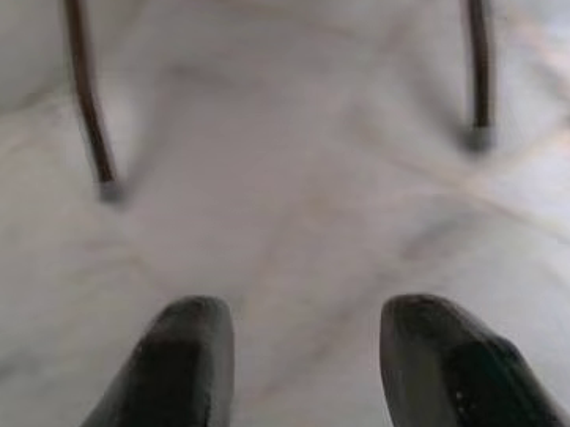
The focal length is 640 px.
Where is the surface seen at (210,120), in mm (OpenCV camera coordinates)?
(-93, -114, 802)

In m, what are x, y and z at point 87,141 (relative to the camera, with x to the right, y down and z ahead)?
(-0.247, -0.090, 0.801)

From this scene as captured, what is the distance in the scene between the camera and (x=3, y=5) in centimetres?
84.4

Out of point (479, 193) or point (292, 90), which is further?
point (292, 90)

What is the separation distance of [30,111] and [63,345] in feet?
0.99

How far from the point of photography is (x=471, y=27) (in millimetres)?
637

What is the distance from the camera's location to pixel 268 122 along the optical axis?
0.79 meters

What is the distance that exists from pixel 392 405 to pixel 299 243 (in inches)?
24.41

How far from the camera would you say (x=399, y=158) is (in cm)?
71.9

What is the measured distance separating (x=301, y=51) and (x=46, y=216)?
1.236 feet

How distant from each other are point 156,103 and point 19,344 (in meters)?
0.34

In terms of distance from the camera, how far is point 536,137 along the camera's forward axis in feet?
2.25

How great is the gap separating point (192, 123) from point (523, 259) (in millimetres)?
416

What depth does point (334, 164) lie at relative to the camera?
0.75 m

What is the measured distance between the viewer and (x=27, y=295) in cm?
77.0

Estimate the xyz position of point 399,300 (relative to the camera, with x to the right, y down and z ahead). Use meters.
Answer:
(0.018, 0.013, 0.099)

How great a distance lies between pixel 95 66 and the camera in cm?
82.0

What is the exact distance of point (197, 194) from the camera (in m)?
0.78

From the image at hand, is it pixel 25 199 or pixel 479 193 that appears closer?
pixel 479 193

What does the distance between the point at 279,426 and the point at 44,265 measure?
354mm

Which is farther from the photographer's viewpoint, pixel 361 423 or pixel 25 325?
pixel 25 325
